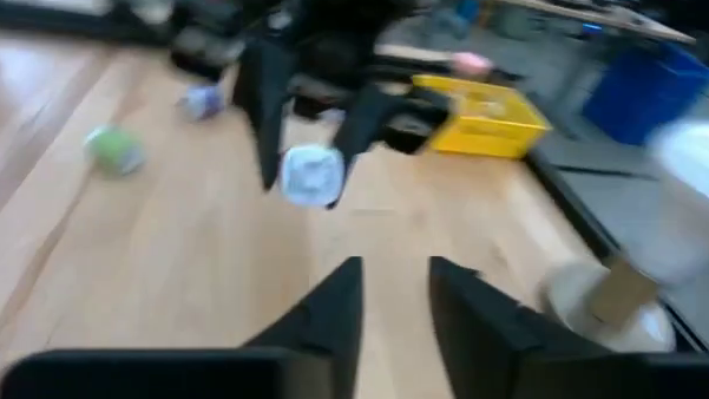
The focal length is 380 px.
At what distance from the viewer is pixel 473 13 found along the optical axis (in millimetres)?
3813

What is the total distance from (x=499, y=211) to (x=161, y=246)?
1.110 ft

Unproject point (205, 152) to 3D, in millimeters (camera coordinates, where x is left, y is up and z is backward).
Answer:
(152, 48, -393)

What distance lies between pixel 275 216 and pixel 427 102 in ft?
0.570

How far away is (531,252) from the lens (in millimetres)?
384

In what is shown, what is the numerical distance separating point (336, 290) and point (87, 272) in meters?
0.264

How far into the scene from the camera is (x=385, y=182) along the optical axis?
420mm

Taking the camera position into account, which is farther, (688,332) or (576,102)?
(576,102)

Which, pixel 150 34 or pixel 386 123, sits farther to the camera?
pixel 150 34

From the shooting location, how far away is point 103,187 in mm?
328

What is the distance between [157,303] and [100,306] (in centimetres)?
3.4

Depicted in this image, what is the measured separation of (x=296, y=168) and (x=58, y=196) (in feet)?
0.798

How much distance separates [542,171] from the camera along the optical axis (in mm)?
484

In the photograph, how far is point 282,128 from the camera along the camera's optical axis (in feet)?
0.691

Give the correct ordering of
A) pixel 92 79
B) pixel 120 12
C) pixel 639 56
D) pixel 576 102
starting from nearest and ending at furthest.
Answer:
pixel 92 79
pixel 120 12
pixel 639 56
pixel 576 102

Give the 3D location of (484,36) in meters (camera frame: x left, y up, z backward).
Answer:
(-1.309, 1.646, -3.837)

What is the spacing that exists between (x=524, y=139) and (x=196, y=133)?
39.9cm

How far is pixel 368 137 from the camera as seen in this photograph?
0.770ft

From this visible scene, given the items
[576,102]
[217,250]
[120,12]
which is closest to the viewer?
[217,250]

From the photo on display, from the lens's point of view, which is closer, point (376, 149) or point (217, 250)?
point (217, 250)

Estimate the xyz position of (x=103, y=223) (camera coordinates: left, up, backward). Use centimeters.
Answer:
(19.8, -1.9, -30.0)

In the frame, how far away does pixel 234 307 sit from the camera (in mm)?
270

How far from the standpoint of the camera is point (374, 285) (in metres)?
0.312
